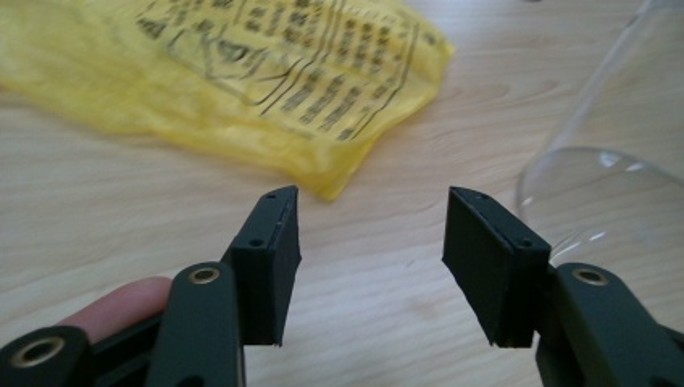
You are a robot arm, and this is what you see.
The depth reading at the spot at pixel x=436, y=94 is 24.0 cm.
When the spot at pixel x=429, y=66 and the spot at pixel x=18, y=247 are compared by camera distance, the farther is the spot at pixel x=429, y=66.
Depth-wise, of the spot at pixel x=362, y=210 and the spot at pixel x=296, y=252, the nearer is the spot at pixel x=296, y=252.
